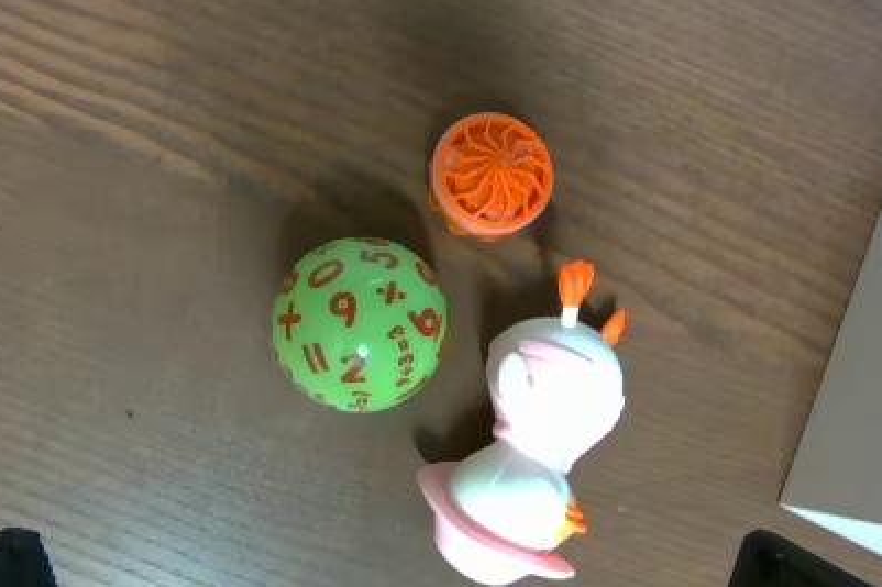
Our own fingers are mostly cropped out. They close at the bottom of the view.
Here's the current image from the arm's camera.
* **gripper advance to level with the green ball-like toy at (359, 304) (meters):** 0.149
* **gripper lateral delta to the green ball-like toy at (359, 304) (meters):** left by 0.005
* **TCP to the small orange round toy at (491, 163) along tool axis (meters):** 0.225
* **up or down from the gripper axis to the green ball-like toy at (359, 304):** down
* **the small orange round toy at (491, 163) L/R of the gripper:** right
